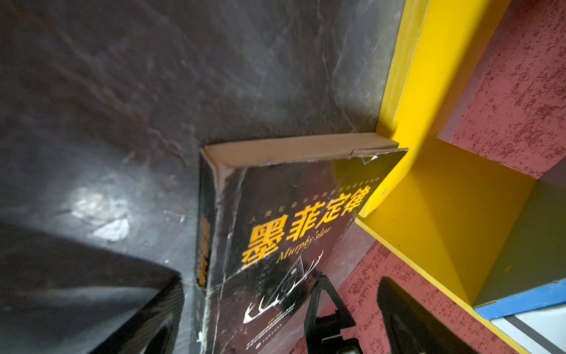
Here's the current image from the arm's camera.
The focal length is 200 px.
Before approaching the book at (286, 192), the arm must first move 0.3cm right and 4.4cm up.
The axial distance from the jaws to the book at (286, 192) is 1.1cm.
